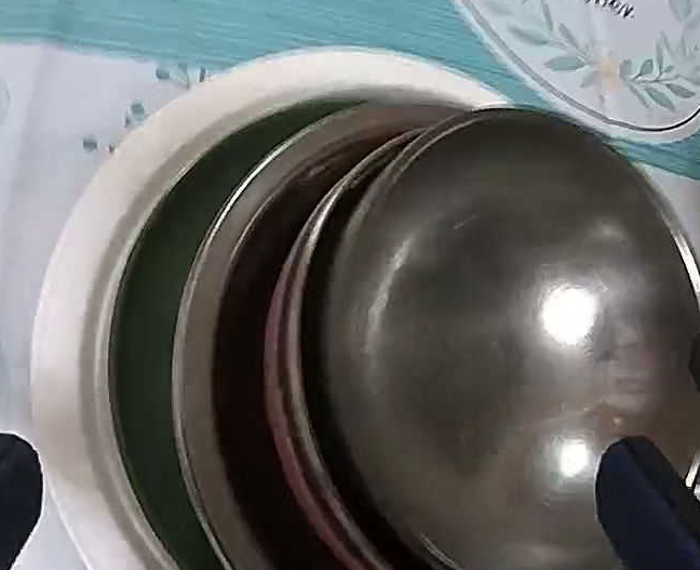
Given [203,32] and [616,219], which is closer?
[616,219]

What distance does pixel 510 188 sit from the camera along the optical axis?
0.141 m

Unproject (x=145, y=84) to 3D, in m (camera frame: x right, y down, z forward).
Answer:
(-0.073, -0.071, 0.223)

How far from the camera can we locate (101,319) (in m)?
0.184

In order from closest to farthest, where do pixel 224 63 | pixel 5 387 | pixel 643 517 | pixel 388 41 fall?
pixel 643 517 → pixel 5 387 → pixel 224 63 → pixel 388 41

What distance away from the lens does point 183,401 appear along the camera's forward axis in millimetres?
129

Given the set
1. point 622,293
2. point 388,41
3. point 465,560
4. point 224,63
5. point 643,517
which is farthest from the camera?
point 388,41

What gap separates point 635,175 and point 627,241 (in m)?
0.017

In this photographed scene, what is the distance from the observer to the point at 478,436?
0.431ft

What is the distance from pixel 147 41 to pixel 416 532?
0.194m

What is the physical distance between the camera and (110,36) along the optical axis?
22.3 centimetres

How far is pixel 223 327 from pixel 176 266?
4.9cm

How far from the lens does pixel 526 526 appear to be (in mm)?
130

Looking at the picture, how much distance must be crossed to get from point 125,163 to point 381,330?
0.370ft

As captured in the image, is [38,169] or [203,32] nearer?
[38,169]

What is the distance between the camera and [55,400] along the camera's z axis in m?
0.185

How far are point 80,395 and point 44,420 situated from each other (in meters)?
0.014

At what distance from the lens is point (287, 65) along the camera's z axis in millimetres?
221

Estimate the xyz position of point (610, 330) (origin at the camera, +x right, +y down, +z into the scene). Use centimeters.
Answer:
(6.2, 1.1, 14.9)

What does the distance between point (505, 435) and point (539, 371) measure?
17 mm

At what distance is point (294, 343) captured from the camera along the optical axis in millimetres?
123

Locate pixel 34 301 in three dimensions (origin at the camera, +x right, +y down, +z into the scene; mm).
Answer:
(-101, 6, 196)

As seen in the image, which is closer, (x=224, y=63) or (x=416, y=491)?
(x=416, y=491)
